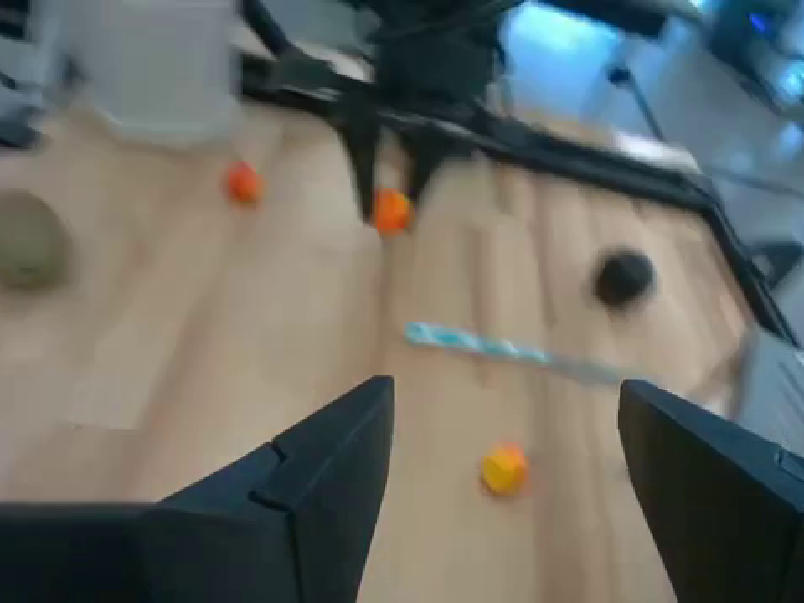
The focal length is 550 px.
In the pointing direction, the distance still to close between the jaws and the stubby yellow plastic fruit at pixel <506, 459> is 19.5 centimetres.
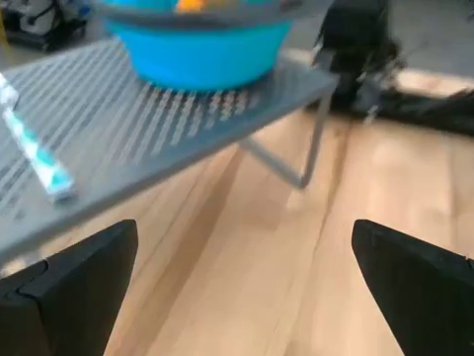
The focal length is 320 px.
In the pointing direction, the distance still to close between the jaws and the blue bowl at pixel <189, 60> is 15.8 centimetres.
